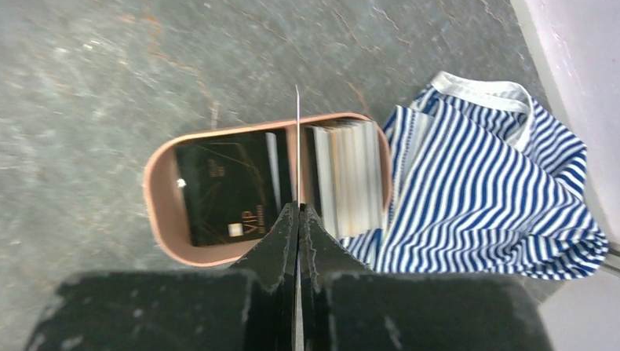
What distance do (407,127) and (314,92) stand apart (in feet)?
0.285

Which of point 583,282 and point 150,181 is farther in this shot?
point 583,282

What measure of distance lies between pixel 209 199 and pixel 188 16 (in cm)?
14.7

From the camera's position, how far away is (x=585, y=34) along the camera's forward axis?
319 mm

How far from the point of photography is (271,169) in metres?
0.291

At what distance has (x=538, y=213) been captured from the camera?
1.030 feet

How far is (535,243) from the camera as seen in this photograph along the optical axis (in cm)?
34.5

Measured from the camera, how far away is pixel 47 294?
0.899 ft

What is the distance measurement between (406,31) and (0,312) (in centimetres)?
41.8

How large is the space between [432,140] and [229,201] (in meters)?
0.183

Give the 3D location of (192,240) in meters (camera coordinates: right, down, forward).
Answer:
(-0.097, 0.054, 0.278)

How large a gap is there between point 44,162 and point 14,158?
20 mm

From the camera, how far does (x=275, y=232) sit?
10.7cm

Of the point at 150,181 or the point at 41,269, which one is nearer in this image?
the point at 150,181

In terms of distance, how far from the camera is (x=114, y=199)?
274mm

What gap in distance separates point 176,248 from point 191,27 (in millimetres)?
173

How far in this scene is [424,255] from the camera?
32.7 cm

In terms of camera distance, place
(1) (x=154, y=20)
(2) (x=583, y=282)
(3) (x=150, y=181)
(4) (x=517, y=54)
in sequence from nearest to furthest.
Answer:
1. (3) (x=150, y=181)
2. (1) (x=154, y=20)
3. (4) (x=517, y=54)
4. (2) (x=583, y=282)

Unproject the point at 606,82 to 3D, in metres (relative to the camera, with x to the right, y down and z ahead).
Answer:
(0.286, -0.090, 0.331)

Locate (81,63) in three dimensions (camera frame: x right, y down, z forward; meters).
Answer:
(-0.174, -0.085, 0.251)

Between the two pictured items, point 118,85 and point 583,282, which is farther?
point 583,282

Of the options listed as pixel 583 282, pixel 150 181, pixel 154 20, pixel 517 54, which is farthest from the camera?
pixel 583 282

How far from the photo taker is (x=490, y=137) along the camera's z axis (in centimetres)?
30.9
